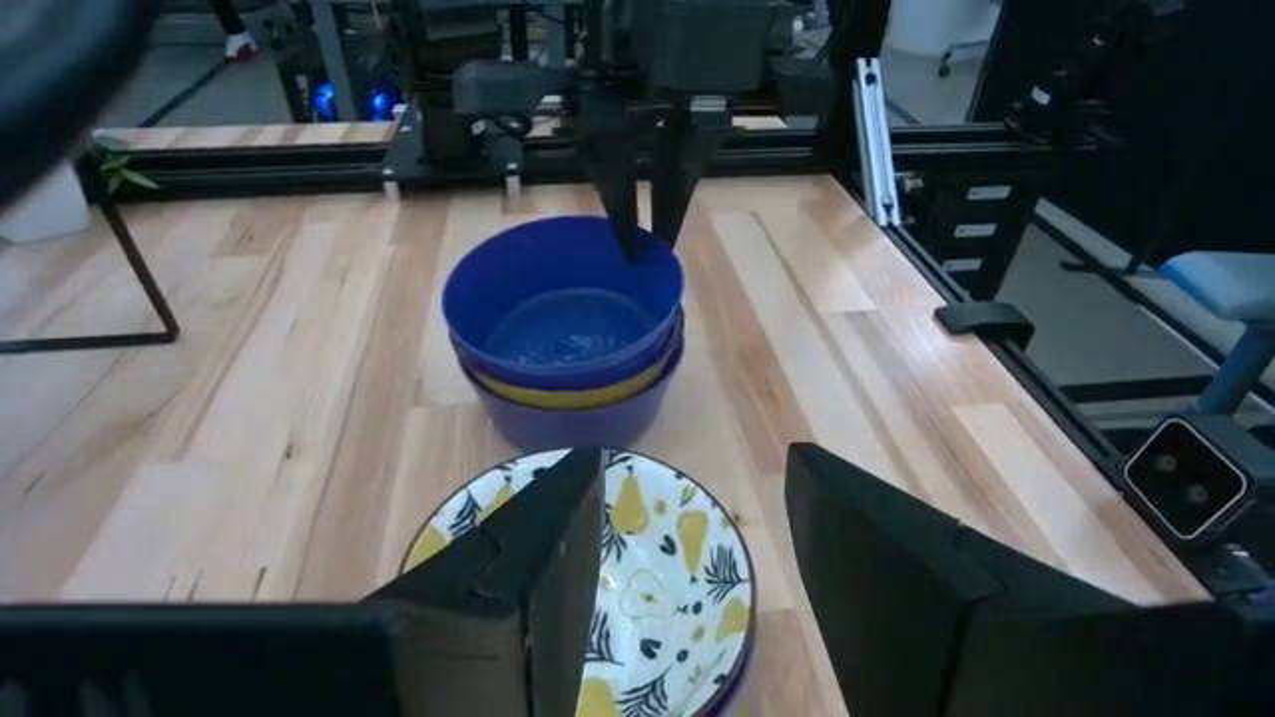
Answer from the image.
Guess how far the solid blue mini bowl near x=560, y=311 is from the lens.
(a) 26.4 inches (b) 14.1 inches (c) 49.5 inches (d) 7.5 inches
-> b
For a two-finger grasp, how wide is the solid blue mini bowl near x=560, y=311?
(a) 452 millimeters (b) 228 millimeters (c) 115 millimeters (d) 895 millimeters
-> c
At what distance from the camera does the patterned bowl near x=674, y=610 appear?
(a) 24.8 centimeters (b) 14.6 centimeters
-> a
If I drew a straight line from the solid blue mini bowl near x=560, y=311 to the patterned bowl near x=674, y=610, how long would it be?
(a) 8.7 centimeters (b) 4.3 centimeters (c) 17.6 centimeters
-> c
